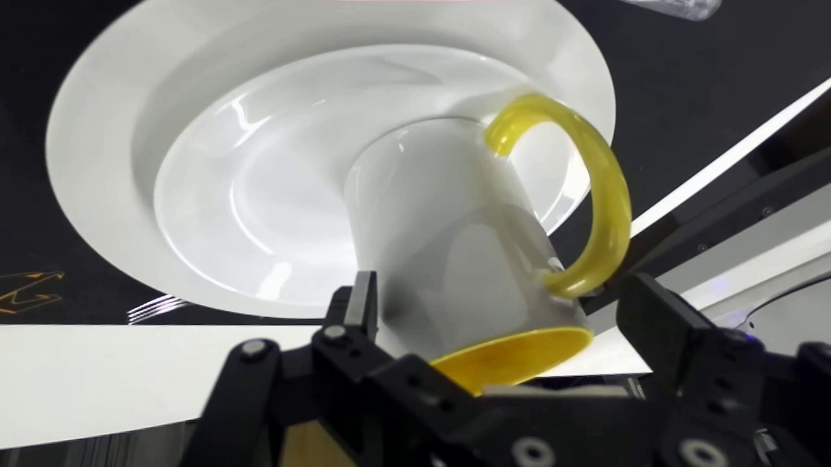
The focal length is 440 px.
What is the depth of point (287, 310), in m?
0.288
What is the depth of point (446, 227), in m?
0.159
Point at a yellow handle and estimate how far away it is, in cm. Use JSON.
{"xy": [535, 109], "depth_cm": 16.3}
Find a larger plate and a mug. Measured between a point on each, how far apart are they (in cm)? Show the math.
Larger plate: at (183, 49), depth ~ 13.2 cm
Mug: at (480, 310), depth ~ 14.4 cm
Offset across the image ~ 12.0 cm
Depth offset = 14.4 - 13.2 = 1.2 cm
Distance = sqrt(offset across the image**2 + depth offset**2) = sqrt(12.0**2 + 1.2**2) = 12.1 cm
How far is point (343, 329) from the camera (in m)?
0.115
